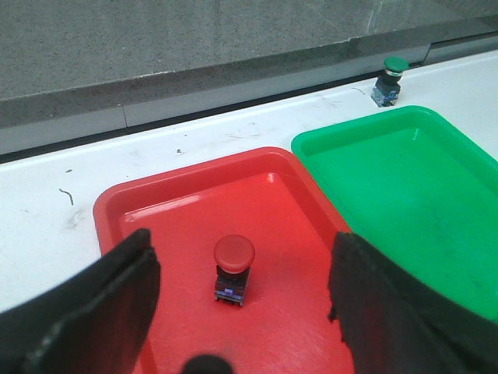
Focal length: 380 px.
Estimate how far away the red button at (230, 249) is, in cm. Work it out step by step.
True span ≈ 3.7 cm
Endpoints: (220, 239), (248, 267)
Span in pixels = √((248 − 220)² + (267 − 239)²) = 40 px
Distance = focal length × true span / span in pixels = 380 × 3.7 / 40 = 35.1 cm
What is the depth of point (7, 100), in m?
0.456
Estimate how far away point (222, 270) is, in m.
0.353
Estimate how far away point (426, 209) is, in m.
0.498
